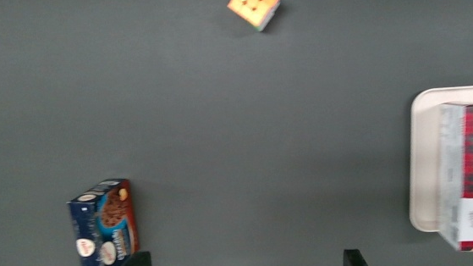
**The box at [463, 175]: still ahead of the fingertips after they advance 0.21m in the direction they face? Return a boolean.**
true

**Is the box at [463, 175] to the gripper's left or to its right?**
right

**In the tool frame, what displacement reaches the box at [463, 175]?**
right: 0.306m, then down: 0.047m, then forward: 0.322m

